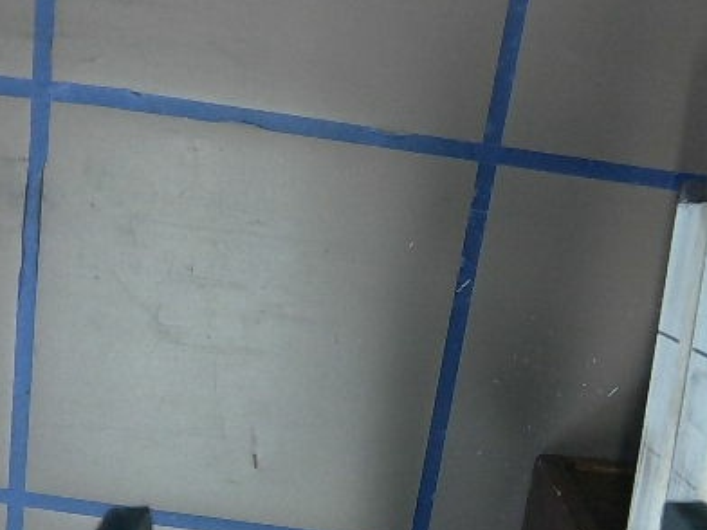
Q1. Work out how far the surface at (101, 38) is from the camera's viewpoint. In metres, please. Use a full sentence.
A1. Looking through the camera, the surface at (101, 38) is about 0.442 metres away.

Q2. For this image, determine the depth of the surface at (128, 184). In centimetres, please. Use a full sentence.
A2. The depth of the surface at (128, 184) is 45.6 centimetres.

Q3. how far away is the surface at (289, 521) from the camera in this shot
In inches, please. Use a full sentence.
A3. Measured from the camera, the surface at (289, 521) is 19.4 inches away.

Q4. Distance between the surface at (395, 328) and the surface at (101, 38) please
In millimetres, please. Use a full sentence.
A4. Measured in 3D, the distance from the surface at (395, 328) to the surface at (101, 38) is 219 millimetres.

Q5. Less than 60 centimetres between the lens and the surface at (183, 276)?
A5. yes

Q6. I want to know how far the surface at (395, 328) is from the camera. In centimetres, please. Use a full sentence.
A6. From the viewpoint of this photo, the surface at (395, 328) is 47.1 centimetres away.

